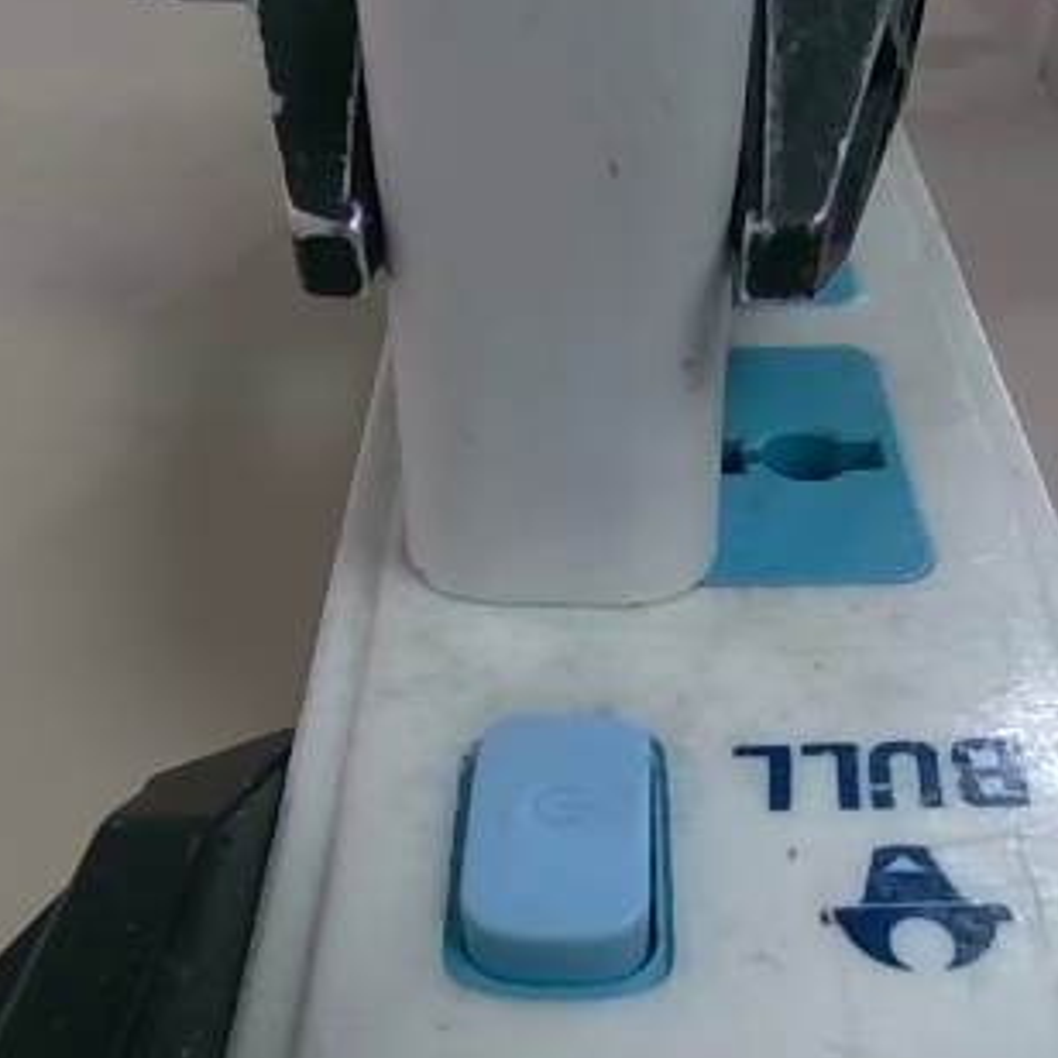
**Using top-left origin pixel coordinates, which of the pale blue switch or the white charger has the maximum vertical coordinate? Return JSON.**
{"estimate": "the pale blue switch"}

**After turning the picture upside down, would the pale blue switch end up nearer the top edge than the white charger? Return JSON.**
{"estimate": "yes"}

